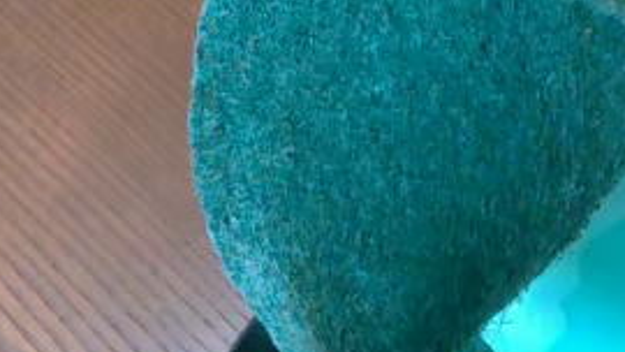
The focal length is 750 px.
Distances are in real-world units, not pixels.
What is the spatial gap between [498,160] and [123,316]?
225 millimetres

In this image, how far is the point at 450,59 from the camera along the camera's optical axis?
85 mm

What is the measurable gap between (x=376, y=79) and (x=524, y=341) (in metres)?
0.182

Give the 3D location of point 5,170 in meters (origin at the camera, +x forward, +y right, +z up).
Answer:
(0.301, -0.118, 0.002)

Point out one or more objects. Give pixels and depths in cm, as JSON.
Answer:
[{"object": "green sponge", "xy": [417, 156], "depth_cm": 8.4}]

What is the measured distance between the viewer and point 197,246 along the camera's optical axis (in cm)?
27.9

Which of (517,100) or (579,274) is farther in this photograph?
(579,274)

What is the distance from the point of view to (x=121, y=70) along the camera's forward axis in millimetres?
294

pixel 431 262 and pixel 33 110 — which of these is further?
pixel 33 110

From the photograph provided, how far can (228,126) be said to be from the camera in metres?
0.092

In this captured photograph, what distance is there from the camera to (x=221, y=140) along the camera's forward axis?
92 mm

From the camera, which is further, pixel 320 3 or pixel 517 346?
pixel 517 346

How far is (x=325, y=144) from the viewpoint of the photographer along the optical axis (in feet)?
0.283

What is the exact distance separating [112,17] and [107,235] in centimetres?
8.4

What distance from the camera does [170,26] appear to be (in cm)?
29.1

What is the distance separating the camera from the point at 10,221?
0.977 ft

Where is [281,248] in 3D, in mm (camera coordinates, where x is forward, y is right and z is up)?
(87, -3, -8)
